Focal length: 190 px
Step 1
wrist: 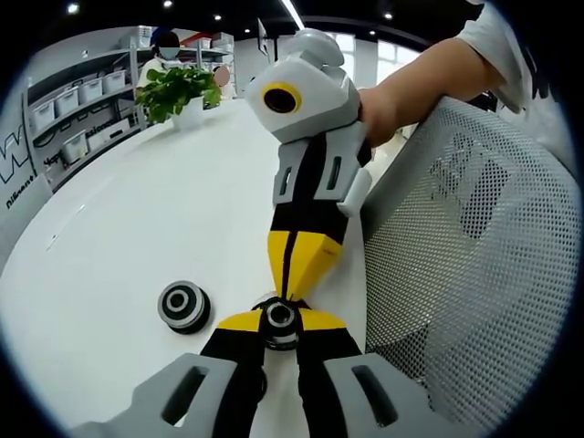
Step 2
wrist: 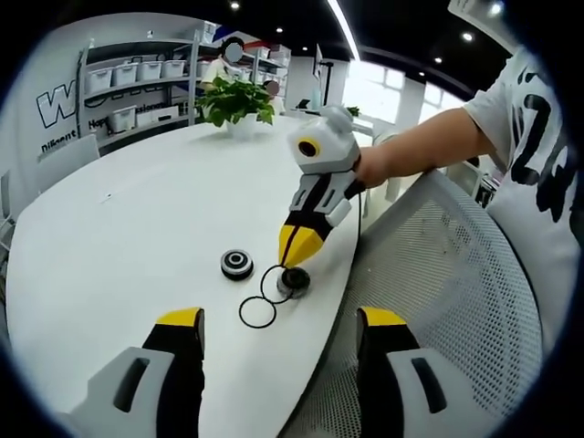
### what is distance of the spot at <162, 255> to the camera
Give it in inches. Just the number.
9.8

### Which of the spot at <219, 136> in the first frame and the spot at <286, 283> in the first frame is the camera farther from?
spot at <219, 136> in the first frame

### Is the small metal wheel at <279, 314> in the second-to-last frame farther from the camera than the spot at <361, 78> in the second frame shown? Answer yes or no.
no

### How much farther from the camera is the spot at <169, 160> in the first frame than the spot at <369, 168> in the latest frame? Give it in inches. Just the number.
5.9

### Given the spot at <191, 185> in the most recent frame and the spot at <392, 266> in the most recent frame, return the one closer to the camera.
spot at <392, 266> in the most recent frame

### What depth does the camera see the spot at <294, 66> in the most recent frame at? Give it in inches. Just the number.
144.4

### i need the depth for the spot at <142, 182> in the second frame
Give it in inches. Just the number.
16.8

